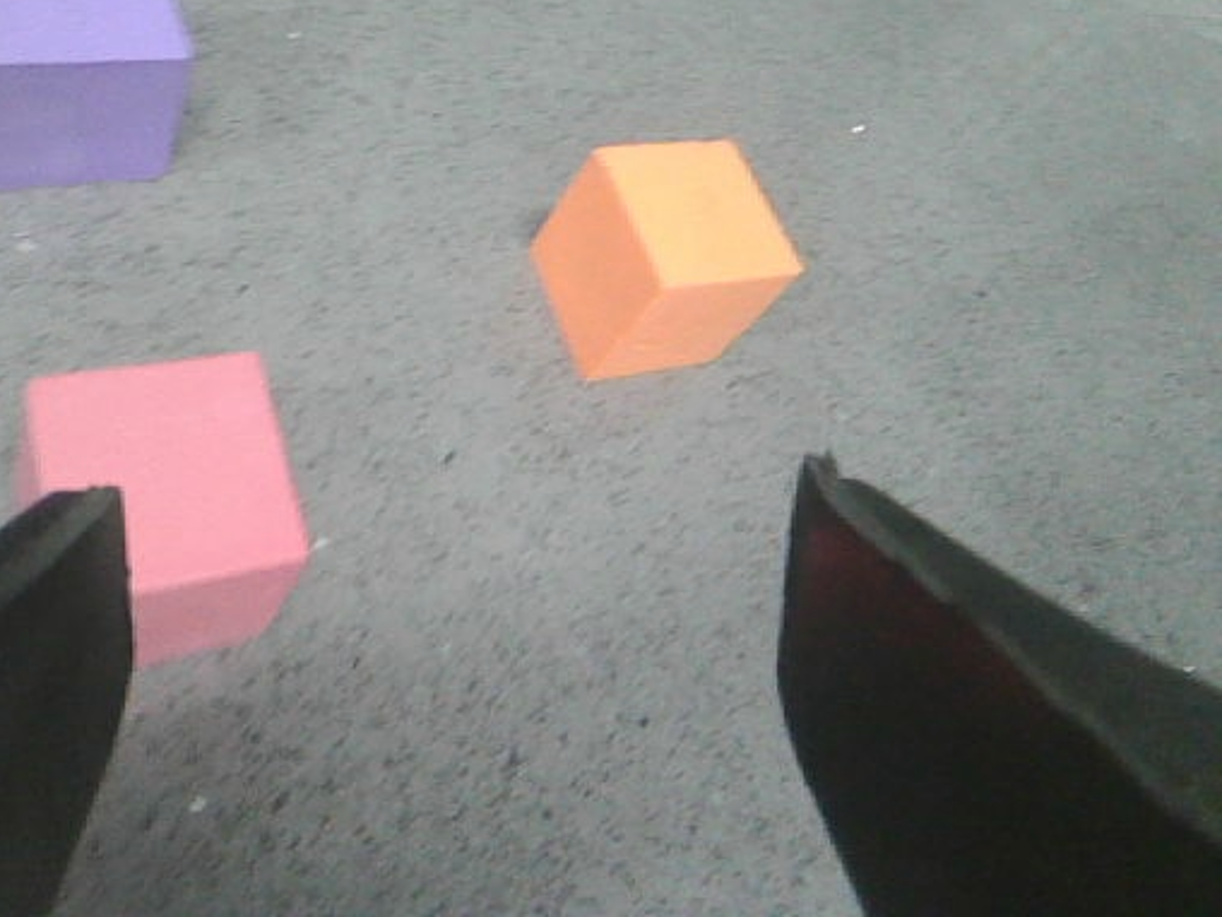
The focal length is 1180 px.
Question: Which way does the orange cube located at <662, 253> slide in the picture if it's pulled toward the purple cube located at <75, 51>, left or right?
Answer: Left.

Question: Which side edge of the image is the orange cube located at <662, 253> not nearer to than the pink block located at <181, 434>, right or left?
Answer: Left.

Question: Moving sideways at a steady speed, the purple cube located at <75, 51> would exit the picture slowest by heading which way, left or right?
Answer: Right.

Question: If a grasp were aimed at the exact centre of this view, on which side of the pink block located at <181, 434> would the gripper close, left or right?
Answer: Right.

